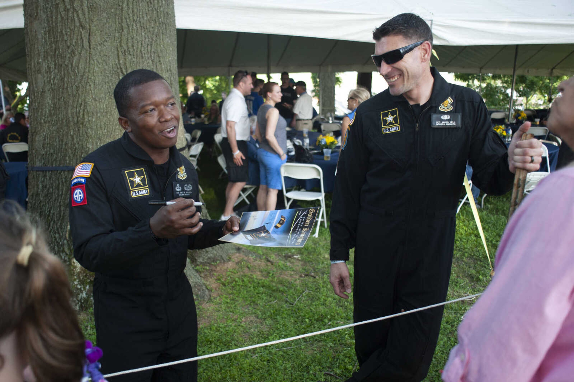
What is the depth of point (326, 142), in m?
6.90
